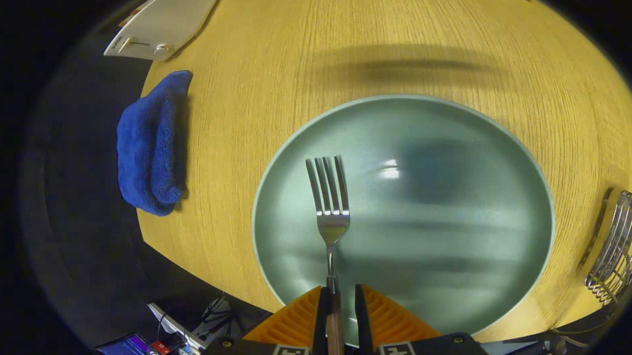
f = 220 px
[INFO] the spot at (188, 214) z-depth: 0.24m.
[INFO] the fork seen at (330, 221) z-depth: 0.15m.
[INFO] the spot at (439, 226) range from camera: 0.12m.
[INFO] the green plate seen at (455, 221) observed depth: 0.12m.
